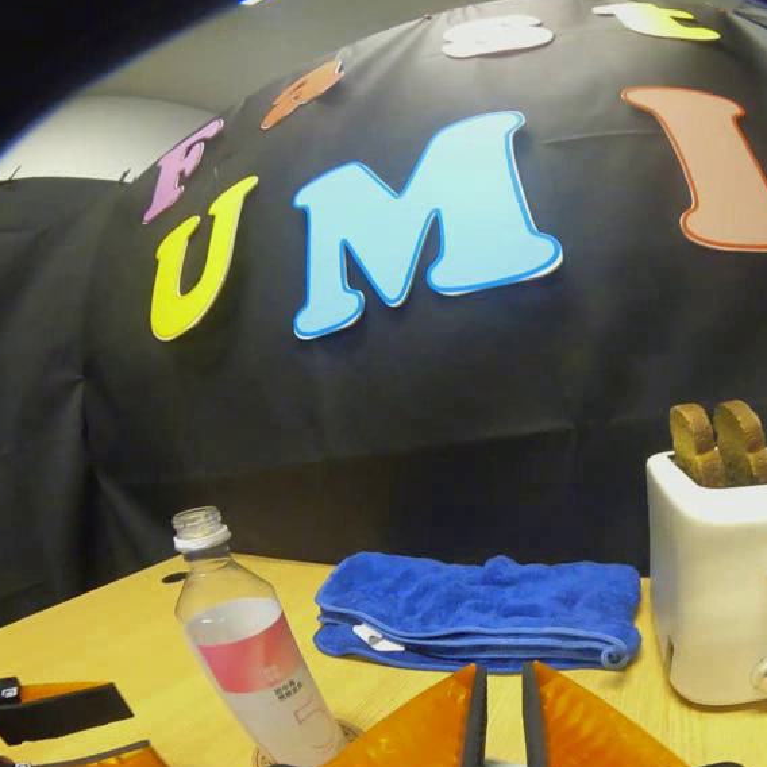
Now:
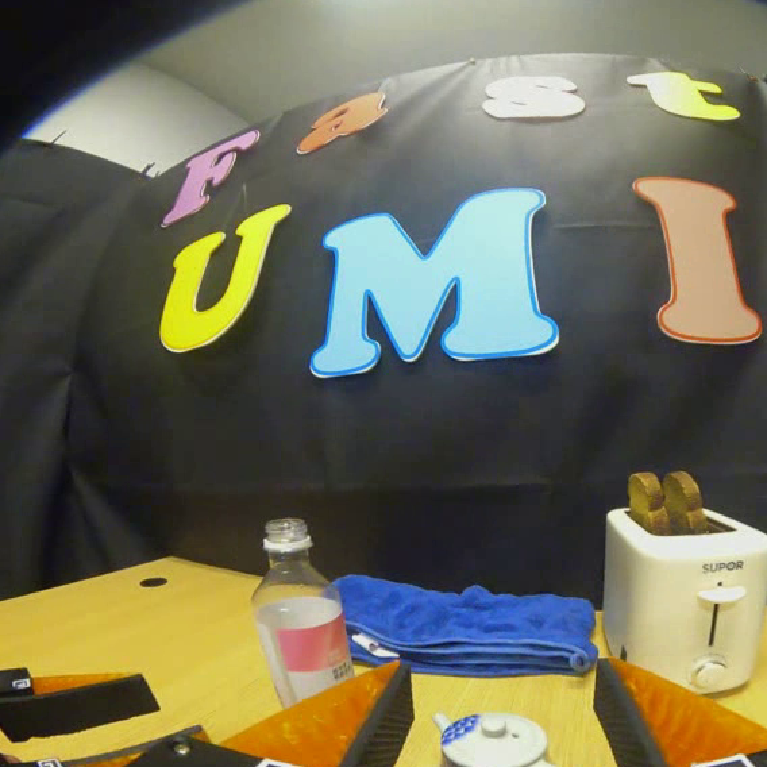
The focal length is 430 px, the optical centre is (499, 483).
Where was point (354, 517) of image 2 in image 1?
[364, 486]
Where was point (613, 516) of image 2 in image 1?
[654, 463]
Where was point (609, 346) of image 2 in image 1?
[625, 260]
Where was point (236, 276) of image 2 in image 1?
[213, 253]
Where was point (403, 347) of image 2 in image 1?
[387, 292]
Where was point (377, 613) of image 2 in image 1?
[384, 597]
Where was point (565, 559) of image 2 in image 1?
[608, 514]
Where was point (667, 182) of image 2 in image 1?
[661, 92]
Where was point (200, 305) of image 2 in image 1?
[183, 290]
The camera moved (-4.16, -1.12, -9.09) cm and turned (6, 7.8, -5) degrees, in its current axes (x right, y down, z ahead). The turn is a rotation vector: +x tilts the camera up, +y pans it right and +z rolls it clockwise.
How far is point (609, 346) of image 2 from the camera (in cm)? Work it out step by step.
Same point in image 1: (625, 260)
Lens distortion: too large to triangulate
Depth by eye ≈ 50.6 cm
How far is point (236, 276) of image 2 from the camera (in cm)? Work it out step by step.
Same point in image 1: (213, 253)
Lens distortion: too large to triangulate
Depth by eye ≈ 55.0 cm
